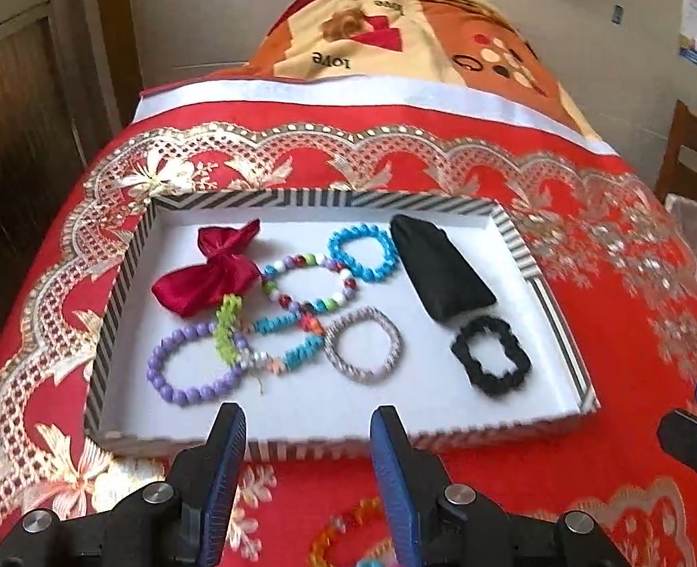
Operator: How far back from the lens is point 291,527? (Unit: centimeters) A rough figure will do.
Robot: About 20 centimeters from the camera.
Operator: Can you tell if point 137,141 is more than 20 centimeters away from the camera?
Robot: Yes.
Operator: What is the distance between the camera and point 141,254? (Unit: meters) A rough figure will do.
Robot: It's about 0.30 meters away.
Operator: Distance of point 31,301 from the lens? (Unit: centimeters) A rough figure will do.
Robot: That's 28 centimeters.
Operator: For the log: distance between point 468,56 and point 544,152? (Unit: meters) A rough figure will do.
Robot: It comes to 0.21 meters.
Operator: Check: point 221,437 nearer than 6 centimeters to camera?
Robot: No.
